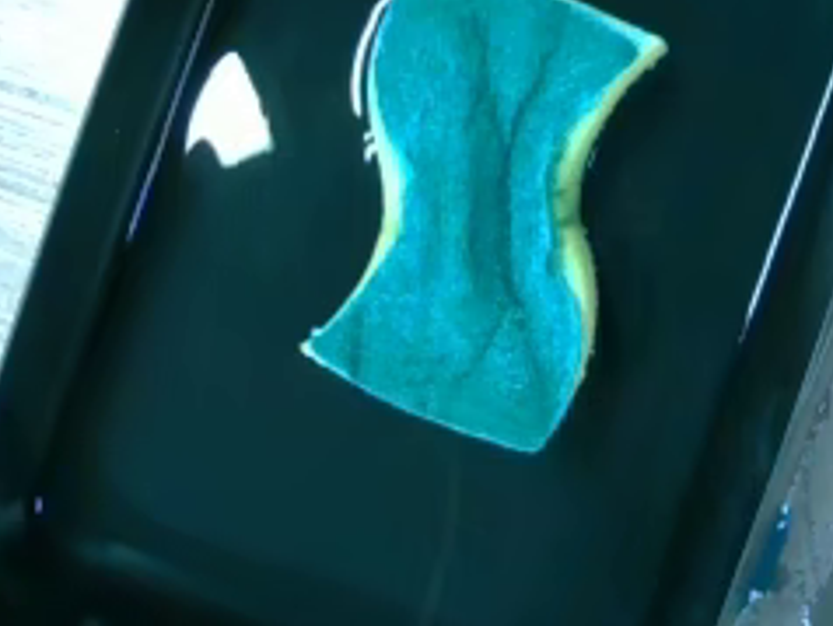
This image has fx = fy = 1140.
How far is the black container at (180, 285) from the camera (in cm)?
29.5
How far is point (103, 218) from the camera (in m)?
0.305
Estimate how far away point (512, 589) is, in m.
0.310
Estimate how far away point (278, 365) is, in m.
0.314
